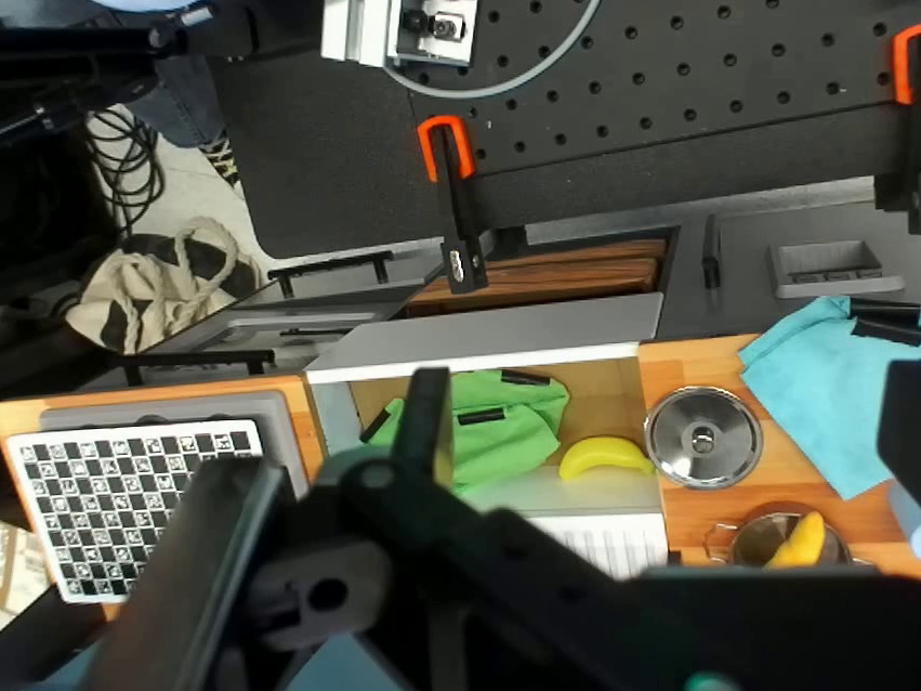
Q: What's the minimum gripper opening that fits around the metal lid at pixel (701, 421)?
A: I'd estimate 99mm.
